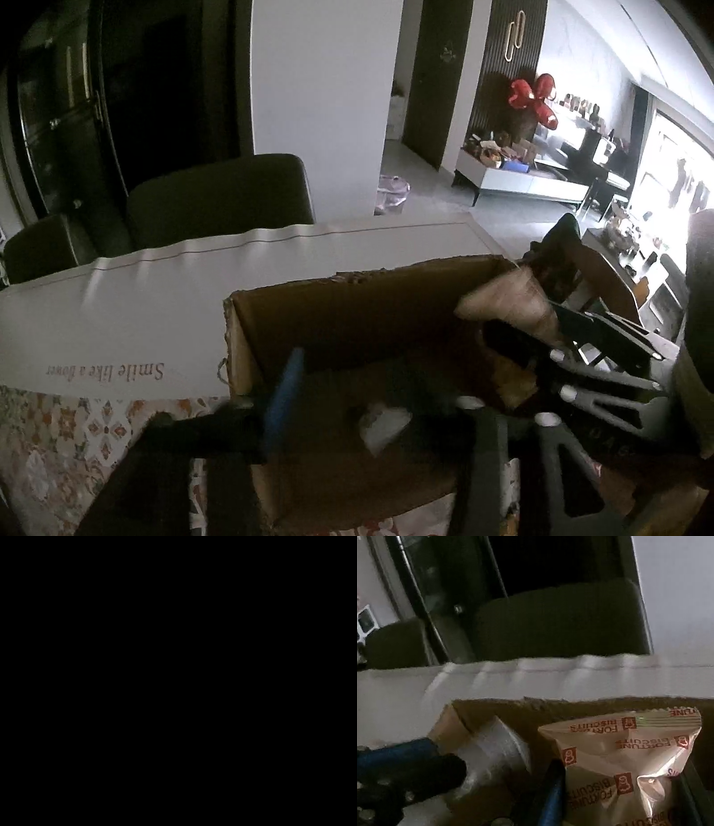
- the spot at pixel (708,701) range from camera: 6.2 in
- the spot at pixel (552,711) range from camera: 8.3 in
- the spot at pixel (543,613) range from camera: 22.9 in
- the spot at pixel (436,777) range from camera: 5.3 in
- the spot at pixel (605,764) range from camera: 4.1 in
